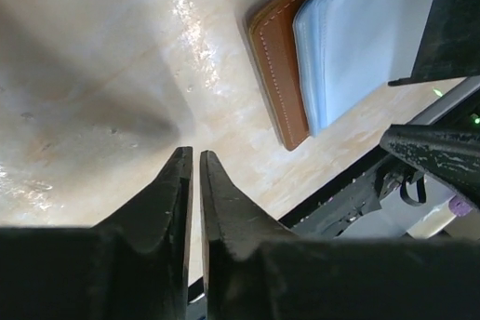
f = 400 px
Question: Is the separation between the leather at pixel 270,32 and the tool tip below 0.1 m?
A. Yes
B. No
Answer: A.

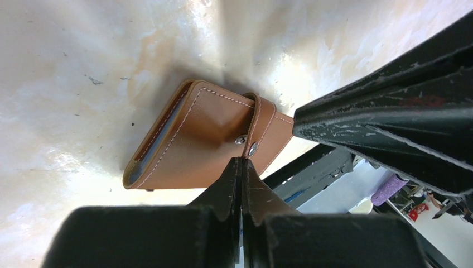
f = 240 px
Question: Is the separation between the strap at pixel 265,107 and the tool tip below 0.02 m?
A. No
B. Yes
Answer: A.

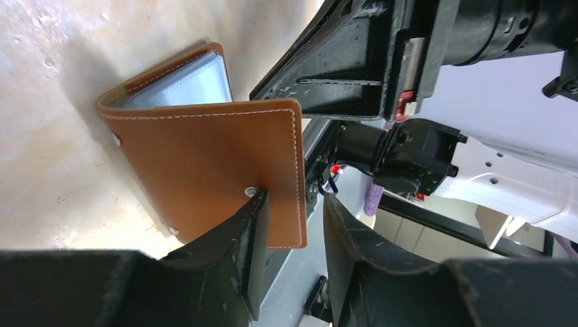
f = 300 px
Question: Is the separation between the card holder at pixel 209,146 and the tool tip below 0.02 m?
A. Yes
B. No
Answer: B.

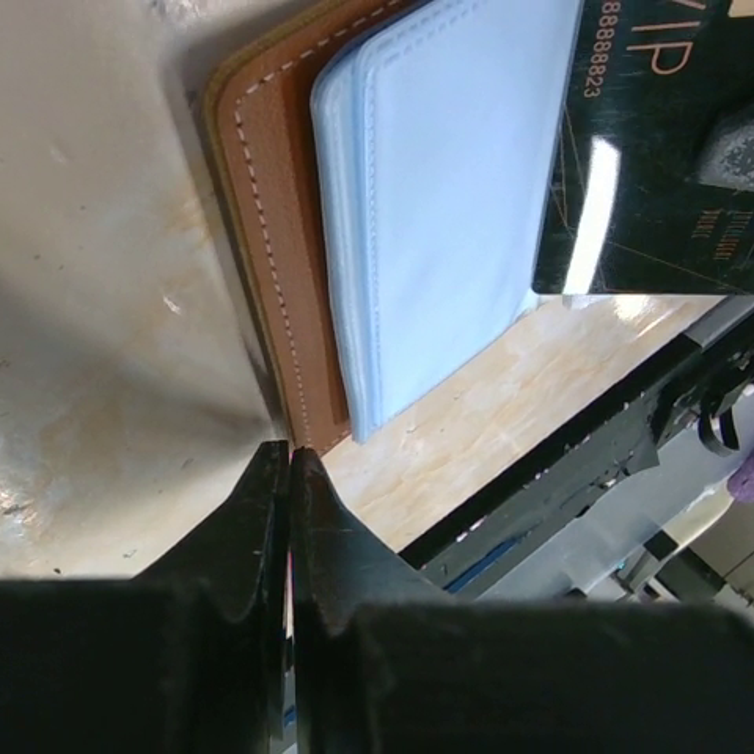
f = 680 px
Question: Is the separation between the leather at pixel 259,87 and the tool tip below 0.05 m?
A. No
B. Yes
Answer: A.

